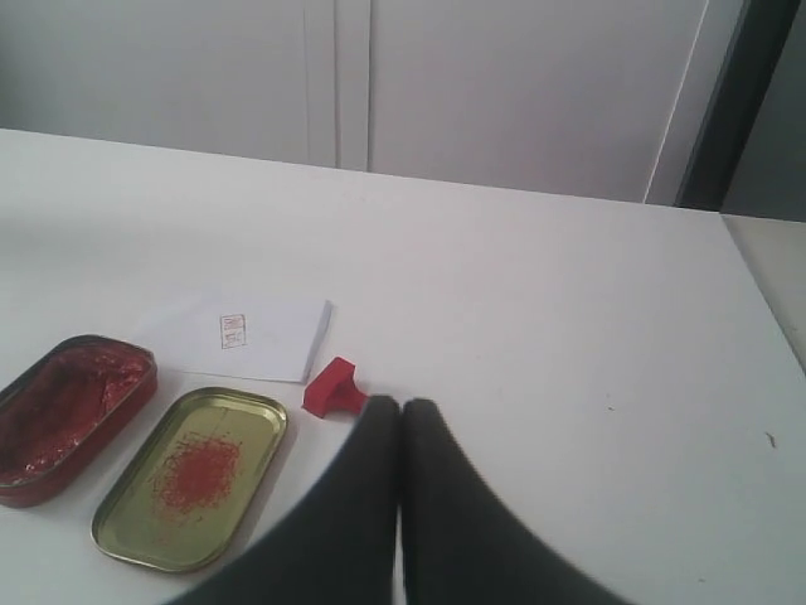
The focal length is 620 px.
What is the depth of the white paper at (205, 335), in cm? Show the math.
Actual size ≈ 15.2 cm
Edges: (135, 332), (320, 341)
Size in the image = sqrt((320 - 135)^2 + (341 - 332)^2) = 185 px
Depth = focal length * actual size / size in the image = 620 * 15.2 / 185 = 50.9 cm
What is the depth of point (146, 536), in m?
0.37
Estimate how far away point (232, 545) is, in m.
0.37
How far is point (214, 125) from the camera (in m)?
1.07
